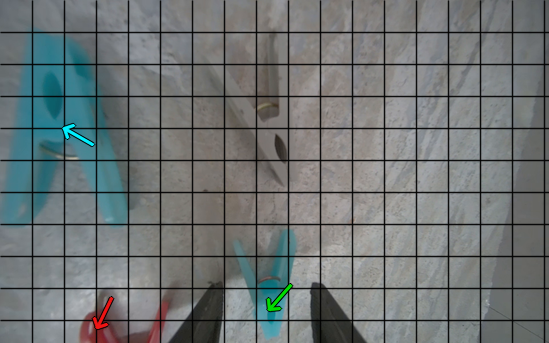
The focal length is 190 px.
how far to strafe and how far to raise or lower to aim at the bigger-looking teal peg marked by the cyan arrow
left 6.0 cm, up 7.6 cm
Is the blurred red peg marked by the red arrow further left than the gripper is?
yes
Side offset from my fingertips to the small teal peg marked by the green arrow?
right 0.1 cm
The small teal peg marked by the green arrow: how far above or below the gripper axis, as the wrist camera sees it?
down 1.0 cm
